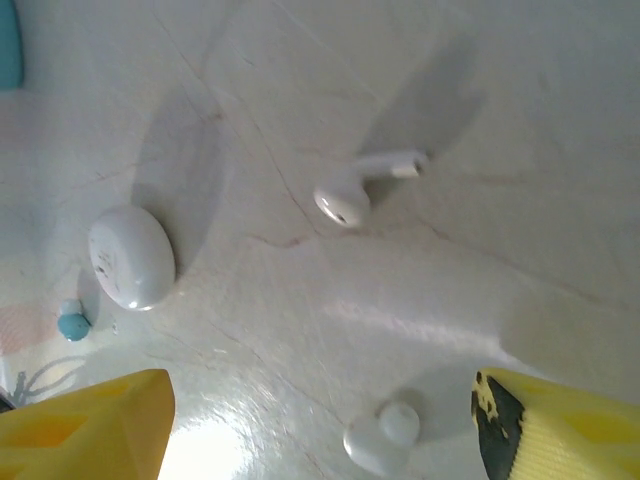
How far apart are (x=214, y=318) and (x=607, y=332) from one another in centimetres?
14.1

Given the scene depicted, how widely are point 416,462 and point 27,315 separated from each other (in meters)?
0.341

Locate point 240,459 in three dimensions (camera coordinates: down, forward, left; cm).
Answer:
(10.6, 19.0, 3.6)

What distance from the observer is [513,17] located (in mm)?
84

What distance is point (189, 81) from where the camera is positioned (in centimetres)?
14.7

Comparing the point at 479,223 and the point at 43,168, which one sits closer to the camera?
the point at 479,223

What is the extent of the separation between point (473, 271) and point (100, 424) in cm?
8.9

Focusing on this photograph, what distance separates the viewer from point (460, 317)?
10.8cm

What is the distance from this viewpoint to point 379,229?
0.116 metres

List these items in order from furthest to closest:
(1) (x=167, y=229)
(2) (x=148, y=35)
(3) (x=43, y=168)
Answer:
(3) (x=43, y=168) > (1) (x=167, y=229) > (2) (x=148, y=35)

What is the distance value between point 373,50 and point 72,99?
17.2 centimetres

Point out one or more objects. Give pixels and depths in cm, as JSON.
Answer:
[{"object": "closed white pebble-shaped case", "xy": [130, 258], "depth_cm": 16.6}, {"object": "tiny pale blue earbud", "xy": [72, 322], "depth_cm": 24.8}]

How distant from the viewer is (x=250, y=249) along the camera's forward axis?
0.150 metres

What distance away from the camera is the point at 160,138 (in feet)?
0.543

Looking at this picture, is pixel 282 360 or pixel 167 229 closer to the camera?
pixel 282 360

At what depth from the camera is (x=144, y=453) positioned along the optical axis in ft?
0.261

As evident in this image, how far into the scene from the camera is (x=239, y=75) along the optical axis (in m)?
0.133

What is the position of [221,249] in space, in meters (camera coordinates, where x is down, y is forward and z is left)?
(0.003, 0.160, 0.038)
